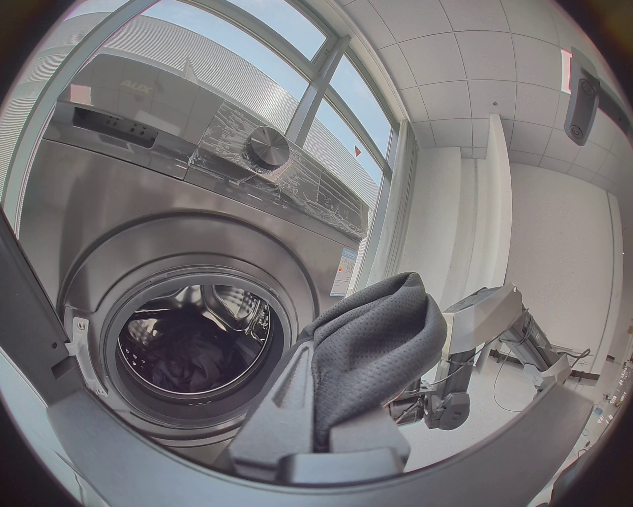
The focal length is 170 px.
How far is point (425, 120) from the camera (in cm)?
175.9
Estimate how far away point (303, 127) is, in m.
0.941
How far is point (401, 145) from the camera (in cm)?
190.5
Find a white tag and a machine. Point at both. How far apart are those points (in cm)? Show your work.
White tag: pixel (348, 257), depth ≈ 38.0 cm
Machine: pixel (183, 238), depth ≈ 16.6 cm
Difference across the image ≈ 22.7 cm
Depth difference = 38.0 - 16.6 = 21.4 cm
Straight-line distance = sqrt(difference across the image^2 + depth difference^2) = sqrt(22.7^2 + 21.4^2) = 31.2 cm
